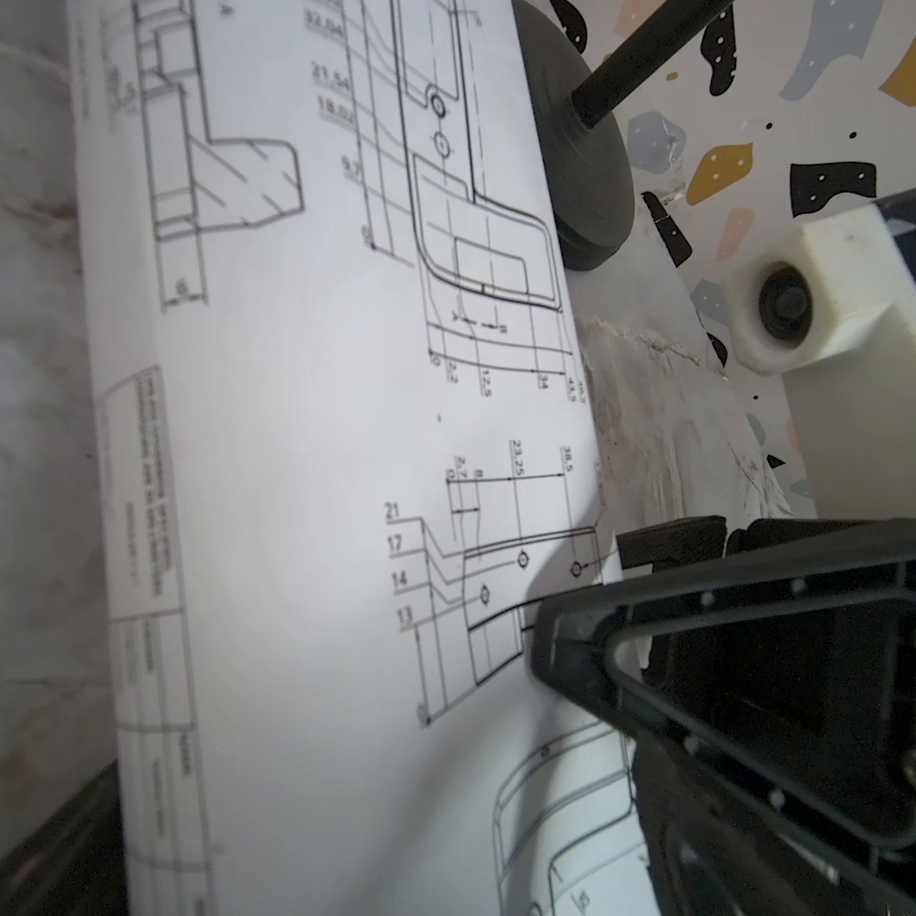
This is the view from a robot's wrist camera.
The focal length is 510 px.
[request] how far are the fingertips from the drawing sheet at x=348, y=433, in centimetres?
[reply] 5.9 cm.
